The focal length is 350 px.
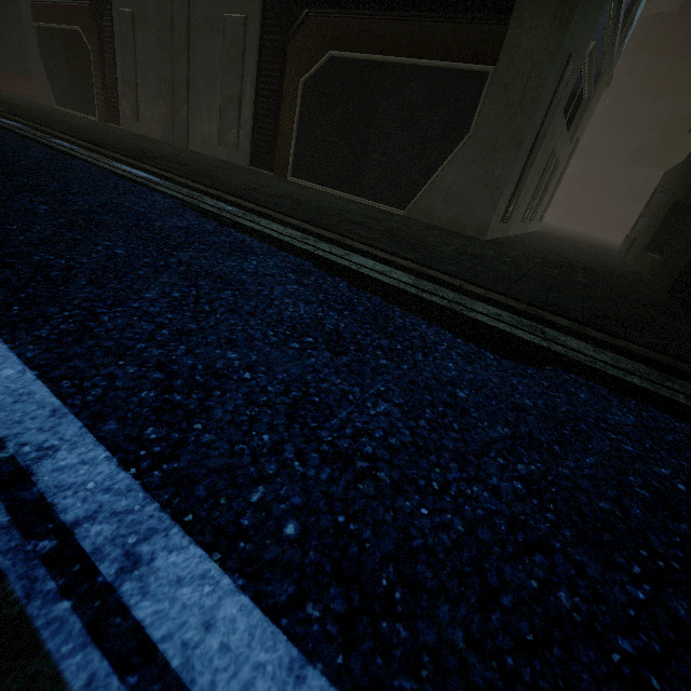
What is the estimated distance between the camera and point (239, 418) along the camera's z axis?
1353mm

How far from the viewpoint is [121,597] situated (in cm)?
78

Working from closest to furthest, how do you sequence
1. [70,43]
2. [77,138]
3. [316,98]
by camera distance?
[77,138] < [316,98] < [70,43]

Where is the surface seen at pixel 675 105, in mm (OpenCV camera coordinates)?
(31057, -22619, 32531)

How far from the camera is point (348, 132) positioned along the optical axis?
9.30 meters

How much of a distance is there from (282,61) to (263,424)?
12.0 m

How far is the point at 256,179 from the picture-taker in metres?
8.68

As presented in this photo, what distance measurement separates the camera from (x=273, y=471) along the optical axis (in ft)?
3.84

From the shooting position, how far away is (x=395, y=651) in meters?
0.81

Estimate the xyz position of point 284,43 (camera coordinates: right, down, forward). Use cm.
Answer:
(-169, -837, 959)

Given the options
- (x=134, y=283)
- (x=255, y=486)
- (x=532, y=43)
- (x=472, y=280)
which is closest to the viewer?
(x=255, y=486)

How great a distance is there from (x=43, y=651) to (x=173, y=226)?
3.56 metres

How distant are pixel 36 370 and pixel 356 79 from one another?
10.2 meters

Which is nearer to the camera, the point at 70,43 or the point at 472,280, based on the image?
the point at 472,280

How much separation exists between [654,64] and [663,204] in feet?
116

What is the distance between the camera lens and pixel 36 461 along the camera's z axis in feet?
3.33

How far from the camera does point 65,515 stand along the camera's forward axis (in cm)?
90

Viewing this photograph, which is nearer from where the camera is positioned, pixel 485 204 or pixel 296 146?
pixel 485 204

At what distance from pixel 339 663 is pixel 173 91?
1620 centimetres

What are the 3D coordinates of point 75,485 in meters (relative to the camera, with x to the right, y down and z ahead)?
(-0.77, 0.40, 0.98)

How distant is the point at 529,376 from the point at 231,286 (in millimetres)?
2137

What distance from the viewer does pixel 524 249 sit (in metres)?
8.26

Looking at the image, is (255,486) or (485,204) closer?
(255,486)
